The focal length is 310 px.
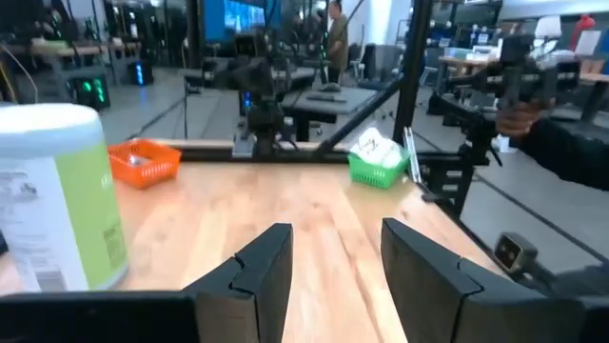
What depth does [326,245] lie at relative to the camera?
0.50 m

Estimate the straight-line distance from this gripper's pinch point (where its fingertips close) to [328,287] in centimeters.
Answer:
33.2

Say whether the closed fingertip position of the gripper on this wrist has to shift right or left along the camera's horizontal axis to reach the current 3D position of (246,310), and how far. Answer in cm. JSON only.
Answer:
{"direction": "left", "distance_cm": 2.1}

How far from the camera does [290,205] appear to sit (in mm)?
608

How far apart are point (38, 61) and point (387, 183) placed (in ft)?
15.93

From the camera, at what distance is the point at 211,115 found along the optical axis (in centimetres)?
410.3

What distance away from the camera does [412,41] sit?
0.73m

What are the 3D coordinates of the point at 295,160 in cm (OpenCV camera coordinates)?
(-3.0, -3.7, 80.4)

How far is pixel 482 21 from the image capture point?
5114mm

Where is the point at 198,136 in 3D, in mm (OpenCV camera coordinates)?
(-1170, -408, 3316)

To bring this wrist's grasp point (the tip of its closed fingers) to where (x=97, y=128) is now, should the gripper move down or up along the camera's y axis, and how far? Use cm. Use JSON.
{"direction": "up", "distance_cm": 7.0}

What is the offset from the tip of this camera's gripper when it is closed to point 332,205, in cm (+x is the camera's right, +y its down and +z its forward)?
(4.1, 4.2, 50.9)

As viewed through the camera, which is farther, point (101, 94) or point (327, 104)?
point (101, 94)

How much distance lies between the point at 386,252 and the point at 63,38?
558.8 cm

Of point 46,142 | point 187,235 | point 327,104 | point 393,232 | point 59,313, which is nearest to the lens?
point 59,313

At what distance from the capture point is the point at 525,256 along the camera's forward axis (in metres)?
0.43

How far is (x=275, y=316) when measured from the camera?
0.253 feet

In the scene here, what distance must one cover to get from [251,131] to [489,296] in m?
0.76

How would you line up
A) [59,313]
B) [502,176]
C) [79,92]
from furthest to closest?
[79,92]
[502,176]
[59,313]

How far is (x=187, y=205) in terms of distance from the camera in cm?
58.5

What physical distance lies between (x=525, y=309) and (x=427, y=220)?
1.902 ft

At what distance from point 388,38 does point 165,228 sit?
561.6 centimetres

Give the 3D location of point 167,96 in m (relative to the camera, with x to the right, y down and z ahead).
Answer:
(-2.294, -1.284, 5.061)

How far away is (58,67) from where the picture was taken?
390.6cm

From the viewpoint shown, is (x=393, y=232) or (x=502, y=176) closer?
(x=393, y=232)

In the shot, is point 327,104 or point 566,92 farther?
point 327,104

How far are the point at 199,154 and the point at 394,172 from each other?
0.48 meters
